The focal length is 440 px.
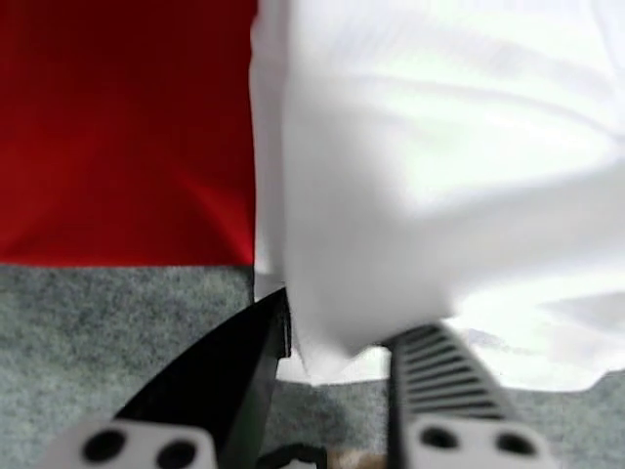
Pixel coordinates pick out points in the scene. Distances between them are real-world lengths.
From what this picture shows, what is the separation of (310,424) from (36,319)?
0.323 ft

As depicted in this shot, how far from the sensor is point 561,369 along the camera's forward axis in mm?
144

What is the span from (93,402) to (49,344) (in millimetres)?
29

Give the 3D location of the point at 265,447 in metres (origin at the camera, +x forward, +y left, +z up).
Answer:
(0.172, 0.015, -0.084)

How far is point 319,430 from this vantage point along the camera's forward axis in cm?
16.6

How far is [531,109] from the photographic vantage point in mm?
123

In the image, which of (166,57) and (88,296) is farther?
(88,296)

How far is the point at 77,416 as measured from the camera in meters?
0.160

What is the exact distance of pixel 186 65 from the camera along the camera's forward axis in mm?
90

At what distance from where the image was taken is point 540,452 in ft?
0.223

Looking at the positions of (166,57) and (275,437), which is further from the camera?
(275,437)

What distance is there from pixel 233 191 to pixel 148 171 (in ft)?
0.065

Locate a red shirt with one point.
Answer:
[117,127]

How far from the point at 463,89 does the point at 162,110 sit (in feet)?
0.251

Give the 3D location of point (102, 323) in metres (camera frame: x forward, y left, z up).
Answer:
(0.135, 0.062, -0.028)

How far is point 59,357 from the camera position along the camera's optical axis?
144mm

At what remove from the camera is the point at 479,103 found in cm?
11.9
